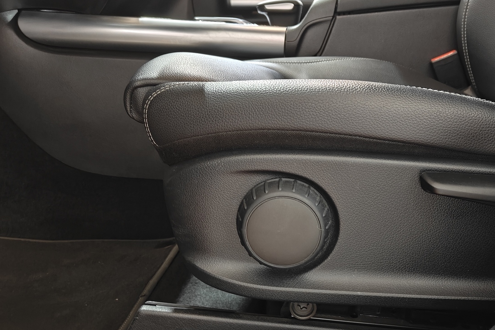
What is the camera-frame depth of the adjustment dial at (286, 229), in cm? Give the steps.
Edge pixels: (236, 223), (335, 223)
Real span across the line of sight ≈ 8.6 cm
Span in pixels = 335 - 236 = 99 px
Focal length ≈ 470 px
Distance = focal length × real span / span in pixels = 470 × 8.6 / 99 = 40.8 cm
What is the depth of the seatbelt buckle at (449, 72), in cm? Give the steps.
Edge pixels: (449, 51), (462, 89)
Real span across the line of sight ≈ 6.8 cm
Span in pixels = √((462 - 449)² + (89 - 51)²) = 40 px
Distance = focal length × real span / span in pixels = 470 × 6.8 / 40 = 79.9 cm
